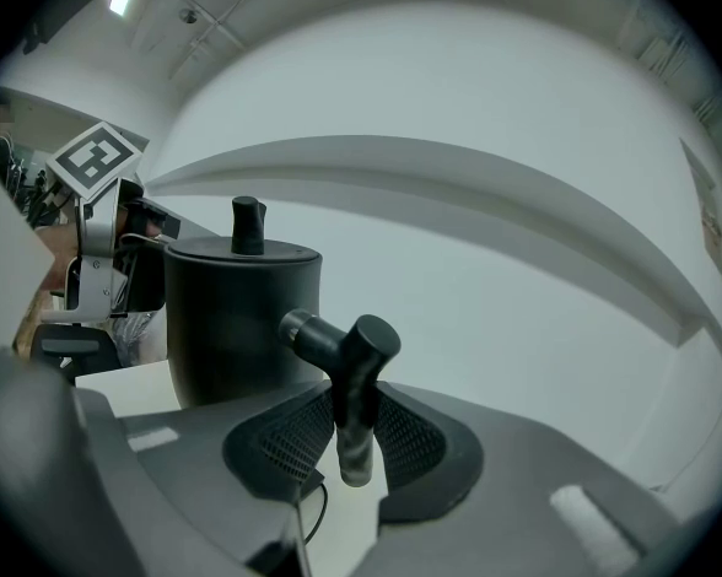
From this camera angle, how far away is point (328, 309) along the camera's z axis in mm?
584

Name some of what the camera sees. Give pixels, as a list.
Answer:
- handle [351,361]

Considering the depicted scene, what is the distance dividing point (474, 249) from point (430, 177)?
0.24m

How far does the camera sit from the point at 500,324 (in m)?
0.42

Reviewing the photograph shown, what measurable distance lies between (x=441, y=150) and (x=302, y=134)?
1.294 ft

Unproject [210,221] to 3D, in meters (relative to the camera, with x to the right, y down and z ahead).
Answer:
(-0.856, -0.384, 0.858)

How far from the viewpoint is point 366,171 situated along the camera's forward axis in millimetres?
558

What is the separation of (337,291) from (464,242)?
0.40 m

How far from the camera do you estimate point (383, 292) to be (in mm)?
528

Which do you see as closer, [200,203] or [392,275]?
[392,275]

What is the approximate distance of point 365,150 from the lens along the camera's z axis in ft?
1.48

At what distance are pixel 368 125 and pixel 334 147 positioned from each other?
13.8 centimetres

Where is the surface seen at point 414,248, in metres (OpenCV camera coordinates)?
(0.149, -0.112, 0.504)

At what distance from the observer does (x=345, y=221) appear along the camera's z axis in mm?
576

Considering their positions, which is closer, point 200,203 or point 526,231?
point 526,231

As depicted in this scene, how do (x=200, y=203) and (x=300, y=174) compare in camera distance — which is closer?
(x=300, y=174)

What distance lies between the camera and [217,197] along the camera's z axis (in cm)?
85.2

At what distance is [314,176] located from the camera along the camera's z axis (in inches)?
24.64
